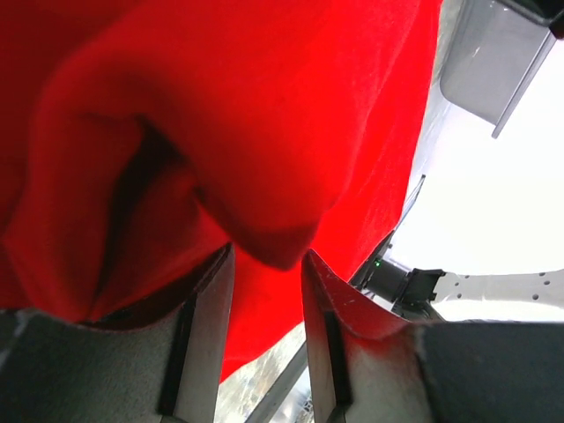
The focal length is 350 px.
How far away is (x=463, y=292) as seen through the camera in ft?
1.66

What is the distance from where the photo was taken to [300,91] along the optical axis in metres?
0.12

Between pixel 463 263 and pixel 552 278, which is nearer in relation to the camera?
pixel 552 278

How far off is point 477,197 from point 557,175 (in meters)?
0.15

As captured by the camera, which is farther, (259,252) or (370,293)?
(370,293)

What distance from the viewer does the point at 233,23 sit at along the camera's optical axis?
0.09 metres

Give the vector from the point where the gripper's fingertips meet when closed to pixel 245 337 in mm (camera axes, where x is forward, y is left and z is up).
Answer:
(16, 11, -42)

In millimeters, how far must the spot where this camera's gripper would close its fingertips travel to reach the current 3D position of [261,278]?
17

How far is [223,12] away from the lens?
9.1cm

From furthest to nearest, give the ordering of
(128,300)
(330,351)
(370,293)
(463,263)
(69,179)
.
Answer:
(463,263)
(370,293)
(128,300)
(69,179)
(330,351)

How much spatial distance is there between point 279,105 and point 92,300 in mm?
85

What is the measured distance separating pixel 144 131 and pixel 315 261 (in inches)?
2.77

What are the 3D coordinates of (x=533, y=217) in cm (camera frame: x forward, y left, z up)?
(69.5, -51.5, -0.7)

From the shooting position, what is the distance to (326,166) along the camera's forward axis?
134 millimetres

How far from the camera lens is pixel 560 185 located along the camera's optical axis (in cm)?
63.6

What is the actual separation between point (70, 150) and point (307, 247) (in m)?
0.09

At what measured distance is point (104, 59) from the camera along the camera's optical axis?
0.08m

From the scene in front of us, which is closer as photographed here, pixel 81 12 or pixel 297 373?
pixel 81 12

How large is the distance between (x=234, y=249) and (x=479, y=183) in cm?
72.9

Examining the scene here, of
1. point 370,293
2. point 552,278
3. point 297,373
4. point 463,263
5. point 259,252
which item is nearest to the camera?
point 259,252

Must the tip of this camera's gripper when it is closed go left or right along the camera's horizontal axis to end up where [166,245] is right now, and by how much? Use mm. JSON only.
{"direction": "left", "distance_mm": 34}

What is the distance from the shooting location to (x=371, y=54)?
138 mm

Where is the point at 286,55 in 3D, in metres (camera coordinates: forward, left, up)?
(0.108, -0.002, 0.050)

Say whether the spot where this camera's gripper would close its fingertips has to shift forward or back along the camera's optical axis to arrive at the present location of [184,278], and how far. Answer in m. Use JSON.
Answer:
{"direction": "back", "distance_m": 0.044}

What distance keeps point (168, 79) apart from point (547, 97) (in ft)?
2.30

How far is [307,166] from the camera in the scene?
127 millimetres

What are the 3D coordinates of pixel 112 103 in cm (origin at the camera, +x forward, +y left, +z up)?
(8.8, 4.3, 2.8)
